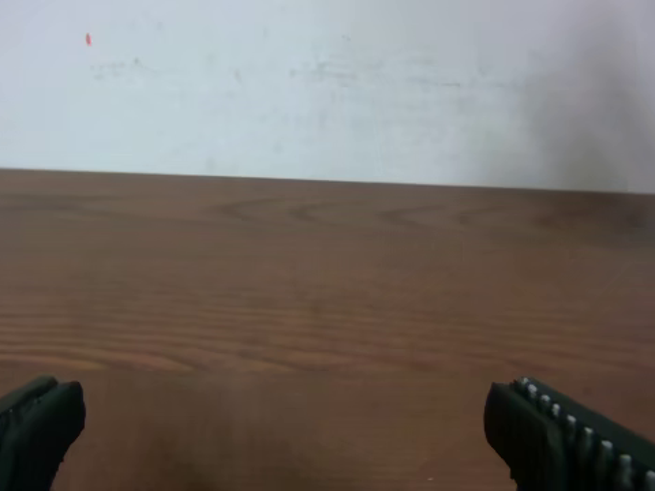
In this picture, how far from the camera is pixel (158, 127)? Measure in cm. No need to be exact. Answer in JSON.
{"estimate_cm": 56}
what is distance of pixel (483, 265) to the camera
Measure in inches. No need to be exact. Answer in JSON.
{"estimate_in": 19}
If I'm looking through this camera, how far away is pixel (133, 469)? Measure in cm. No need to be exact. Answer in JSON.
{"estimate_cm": 24}
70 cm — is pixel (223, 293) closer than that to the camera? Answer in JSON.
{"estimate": true}
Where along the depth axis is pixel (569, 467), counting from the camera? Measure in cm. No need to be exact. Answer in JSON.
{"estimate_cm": 8}
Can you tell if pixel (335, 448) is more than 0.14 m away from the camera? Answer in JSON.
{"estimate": true}
